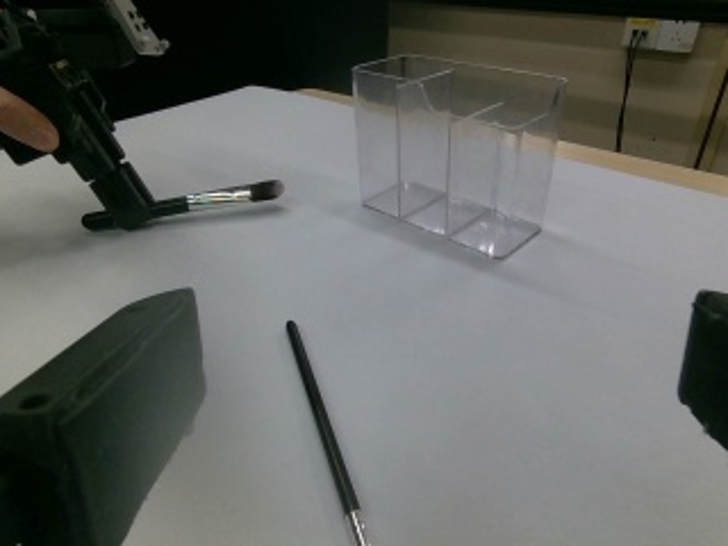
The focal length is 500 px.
Please determine how far apart point x=105, y=35 and point x=574, y=310 are.
[A] 0.315 meters [B] 0.098 meters [C] 0.565 meters [D] 0.176 meters
A
Give me the depth of point x=105, y=35.
[A] 0.875 meters [B] 0.177 meters [C] 0.513 meters [D] 0.301 meters
D
Depth estimate for point x=260, y=410, please.
[A] 0.431 meters [B] 0.113 meters [C] 0.220 meters
C
